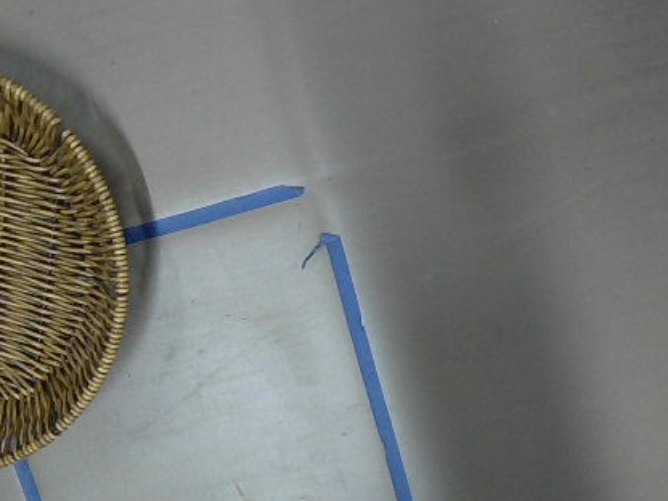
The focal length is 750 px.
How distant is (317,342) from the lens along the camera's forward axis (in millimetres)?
463

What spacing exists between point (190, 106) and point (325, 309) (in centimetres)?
14.3

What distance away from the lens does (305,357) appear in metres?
0.46

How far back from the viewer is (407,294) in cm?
45.6

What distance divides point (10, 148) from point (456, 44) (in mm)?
266

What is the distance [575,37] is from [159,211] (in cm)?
26.3

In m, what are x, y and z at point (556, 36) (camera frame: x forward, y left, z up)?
(0.430, -0.127, 0.123)

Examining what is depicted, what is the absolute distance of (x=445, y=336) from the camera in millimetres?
458

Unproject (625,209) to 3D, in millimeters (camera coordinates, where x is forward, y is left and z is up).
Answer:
(446, -175, 25)

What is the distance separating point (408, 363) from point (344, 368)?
40 millimetres

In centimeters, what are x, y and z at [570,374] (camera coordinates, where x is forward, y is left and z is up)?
(45.8, -14.7, -7.7)

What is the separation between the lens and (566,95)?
43.5 centimetres

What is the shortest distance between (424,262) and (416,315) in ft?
0.11

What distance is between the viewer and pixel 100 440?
0.48 metres

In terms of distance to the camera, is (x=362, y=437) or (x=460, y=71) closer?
(x=460, y=71)

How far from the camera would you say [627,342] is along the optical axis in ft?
1.50

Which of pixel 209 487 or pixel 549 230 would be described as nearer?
pixel 549 230

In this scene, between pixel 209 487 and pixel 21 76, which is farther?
pixel 209 487

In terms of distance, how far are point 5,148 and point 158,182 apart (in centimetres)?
8.9

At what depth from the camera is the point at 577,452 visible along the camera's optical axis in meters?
0.46

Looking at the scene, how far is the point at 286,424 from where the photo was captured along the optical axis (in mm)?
470
